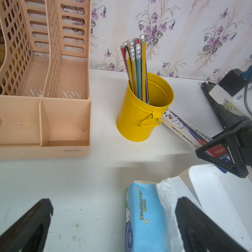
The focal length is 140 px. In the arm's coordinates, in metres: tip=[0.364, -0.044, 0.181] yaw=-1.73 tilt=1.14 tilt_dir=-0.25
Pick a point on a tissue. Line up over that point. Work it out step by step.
Tissue: pixel (166, 196)
Going straight down, the gripper lands at: (95, 226)
Offset right in the image: about 0.090 m
Offset up in the image: about 0.029 m
Image right, in the arm's axes = (cos(yaw), sin(yaw)) = (cos(-1.73), sin(-1.73)) = (-0.159, -0.987)
Image up, in the arm's axes = (-sin(yaw), cos(yaw)) = (0.987, -0.159)
Move = offset right * image right + offset up * image up = 0.090 * (-0.159, -0.987) + 0.029 * (0.987, -0.159) = (0.014, -0.093) m
Target = tip + move = (0.364, -0.044) + (0.014, -0.093) = (0.378, -0.137) m
Distance to move = sqrt(0.014^2 + (-0.093)^2) = 0.094 m
Lined up before moving (within 0.02 m)? 0.094 >= 0.02, so no
